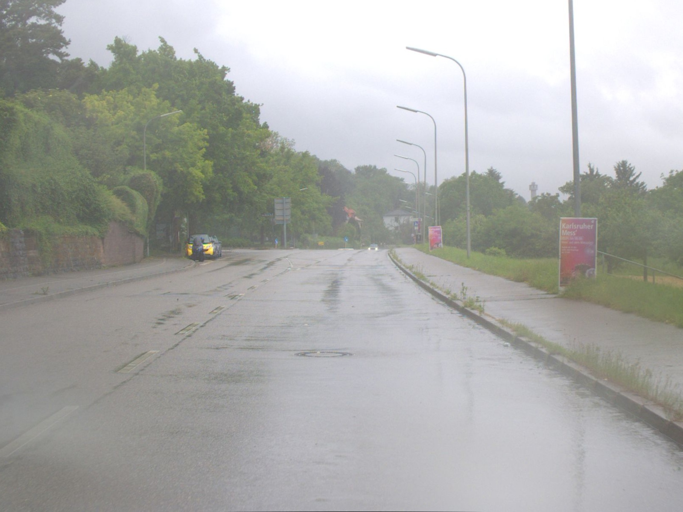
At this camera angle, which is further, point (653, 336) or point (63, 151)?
point (63, 151)

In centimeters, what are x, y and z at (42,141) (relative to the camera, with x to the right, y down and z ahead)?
(-1045, -399, 5112)

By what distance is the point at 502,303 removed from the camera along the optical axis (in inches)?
1130

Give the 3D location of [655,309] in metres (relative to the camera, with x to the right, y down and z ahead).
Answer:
(4.96, 0.83, 23.10)

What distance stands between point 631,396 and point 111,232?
46.8 metres

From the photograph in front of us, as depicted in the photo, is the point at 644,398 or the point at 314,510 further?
the point at 644,398

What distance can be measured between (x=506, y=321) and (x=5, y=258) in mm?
21534

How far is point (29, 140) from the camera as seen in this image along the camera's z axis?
48.3 meters

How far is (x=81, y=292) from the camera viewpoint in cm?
3596

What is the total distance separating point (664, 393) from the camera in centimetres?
1208

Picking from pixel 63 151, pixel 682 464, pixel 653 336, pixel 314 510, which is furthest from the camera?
pixel 63 151

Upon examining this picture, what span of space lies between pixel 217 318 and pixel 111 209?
3326 centimetres

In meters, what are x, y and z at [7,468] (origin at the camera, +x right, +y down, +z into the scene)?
(-2.20, 1.39, 9.67)

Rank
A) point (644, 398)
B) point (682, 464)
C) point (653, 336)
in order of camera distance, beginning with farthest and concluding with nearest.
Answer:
point (653, 336)
point (644, 398)
point (682, 464)

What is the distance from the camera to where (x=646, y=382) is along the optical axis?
1281 centimetres

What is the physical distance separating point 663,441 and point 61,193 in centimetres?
4324

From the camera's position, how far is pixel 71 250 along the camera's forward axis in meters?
50.3

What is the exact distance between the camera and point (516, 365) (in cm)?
1726

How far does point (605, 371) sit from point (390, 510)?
6967 millimetres

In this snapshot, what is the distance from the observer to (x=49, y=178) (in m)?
50.4

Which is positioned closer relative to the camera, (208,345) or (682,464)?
(682,464)

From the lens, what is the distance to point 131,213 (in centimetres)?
6068

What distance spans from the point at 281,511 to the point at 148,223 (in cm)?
6335
